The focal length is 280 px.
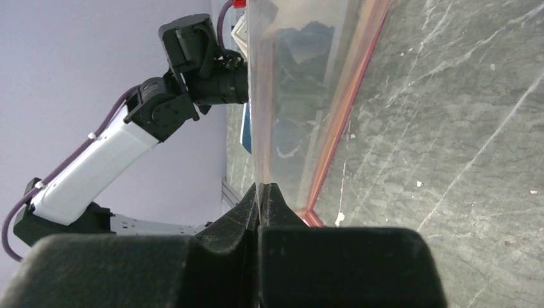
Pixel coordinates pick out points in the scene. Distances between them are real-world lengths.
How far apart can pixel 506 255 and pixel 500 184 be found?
6.2 centimetres

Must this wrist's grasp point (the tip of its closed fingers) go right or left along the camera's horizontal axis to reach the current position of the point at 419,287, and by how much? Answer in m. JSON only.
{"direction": "right", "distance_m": 0.021}

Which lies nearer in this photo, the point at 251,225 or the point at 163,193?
the point at 251,225

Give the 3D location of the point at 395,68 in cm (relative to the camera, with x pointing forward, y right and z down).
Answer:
(32.0, 13.7, -9.7)

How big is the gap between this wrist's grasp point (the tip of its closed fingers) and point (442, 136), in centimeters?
22.0

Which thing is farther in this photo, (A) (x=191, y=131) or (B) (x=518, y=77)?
(A) (x=191, y=131)

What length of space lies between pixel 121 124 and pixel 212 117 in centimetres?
46.7

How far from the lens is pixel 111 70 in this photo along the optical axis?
678mm

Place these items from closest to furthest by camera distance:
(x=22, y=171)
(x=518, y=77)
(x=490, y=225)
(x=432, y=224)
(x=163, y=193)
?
(x=518, y=77)
(x=490, y=225)
(x=432, y=224)
(x=22, y=171)
(x=163, y=193)

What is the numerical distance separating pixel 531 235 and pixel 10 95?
35.13 inches

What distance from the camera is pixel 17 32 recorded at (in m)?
0.58

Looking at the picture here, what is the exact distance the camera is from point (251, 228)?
0.09m

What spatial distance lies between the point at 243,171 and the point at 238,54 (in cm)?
42.8

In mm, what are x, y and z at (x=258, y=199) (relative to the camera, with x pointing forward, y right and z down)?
(113, -7, 19)

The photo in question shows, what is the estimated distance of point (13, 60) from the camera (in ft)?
1.92

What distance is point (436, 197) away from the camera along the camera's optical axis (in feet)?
0.96

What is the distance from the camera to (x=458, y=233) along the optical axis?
0.28m

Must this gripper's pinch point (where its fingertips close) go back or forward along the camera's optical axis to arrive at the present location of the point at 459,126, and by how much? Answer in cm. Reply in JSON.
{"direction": "forward", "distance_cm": 11.6}

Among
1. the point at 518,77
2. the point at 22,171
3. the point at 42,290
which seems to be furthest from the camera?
the point at 22,171

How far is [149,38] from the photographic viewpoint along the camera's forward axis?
701mm

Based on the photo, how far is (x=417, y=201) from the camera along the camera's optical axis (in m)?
0.31

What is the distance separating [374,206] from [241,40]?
0.27 m

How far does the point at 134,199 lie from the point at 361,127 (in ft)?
2.22

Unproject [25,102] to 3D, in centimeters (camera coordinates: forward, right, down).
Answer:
(61.3, -56.1, -11.2)

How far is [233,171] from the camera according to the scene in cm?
81.9

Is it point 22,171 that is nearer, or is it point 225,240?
point 225,240

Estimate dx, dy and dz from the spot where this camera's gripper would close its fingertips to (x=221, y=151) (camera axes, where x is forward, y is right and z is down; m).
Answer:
(0.724, -0.168, -0.024)
